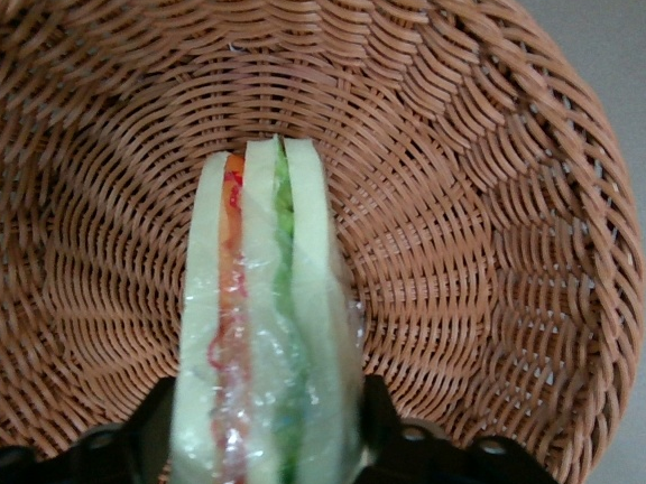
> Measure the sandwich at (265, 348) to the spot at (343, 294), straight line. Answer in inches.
1.3
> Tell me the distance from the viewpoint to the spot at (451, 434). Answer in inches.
8.0
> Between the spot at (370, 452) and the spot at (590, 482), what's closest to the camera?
spot at (370, 452)
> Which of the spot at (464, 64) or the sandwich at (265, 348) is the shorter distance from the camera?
sandwich at (265, 348)
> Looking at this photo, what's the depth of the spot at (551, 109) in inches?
5.4
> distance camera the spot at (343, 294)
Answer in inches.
5.7
